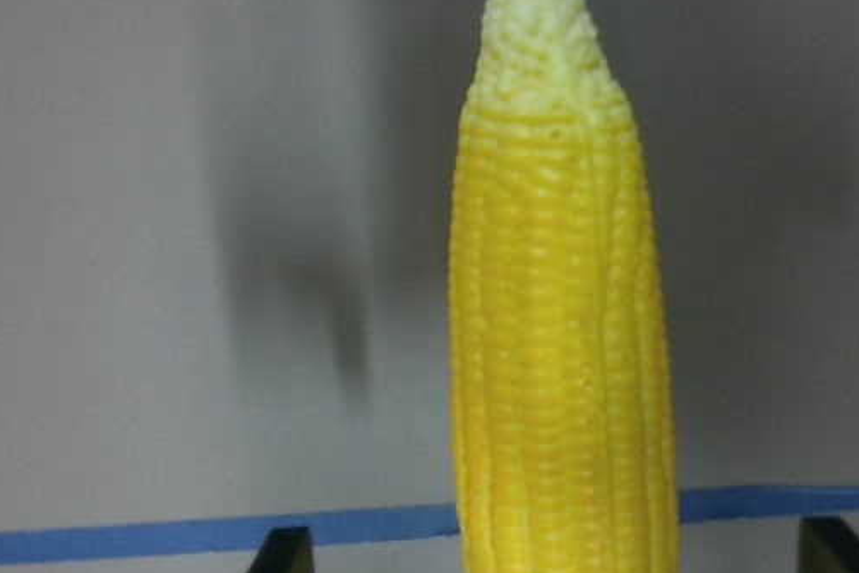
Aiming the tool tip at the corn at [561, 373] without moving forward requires 0.2 cm right and 3.4 cm up.
